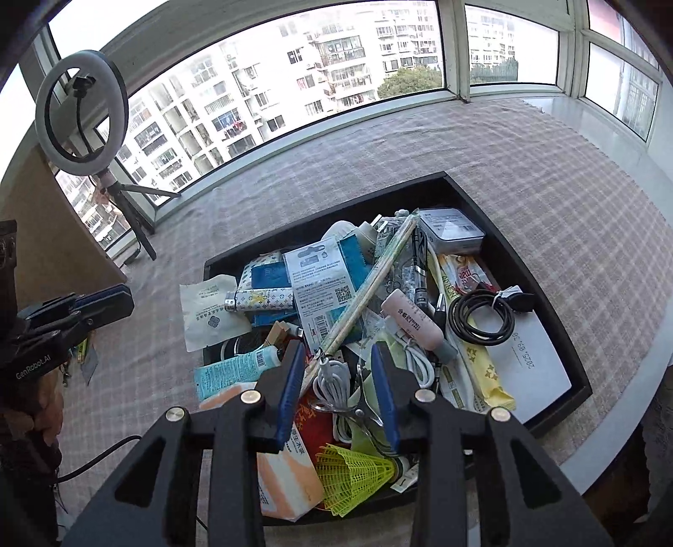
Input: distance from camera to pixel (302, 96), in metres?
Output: About 0.470 metres.
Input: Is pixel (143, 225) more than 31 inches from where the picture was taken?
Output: no
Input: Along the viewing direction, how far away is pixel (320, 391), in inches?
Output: Somewhere near 7.7 inches.
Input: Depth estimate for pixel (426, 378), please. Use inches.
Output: About 6.9 inches from the camera.
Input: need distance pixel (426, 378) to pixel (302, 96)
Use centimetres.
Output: Around 58.5 centimetres.
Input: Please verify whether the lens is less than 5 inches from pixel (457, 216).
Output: no
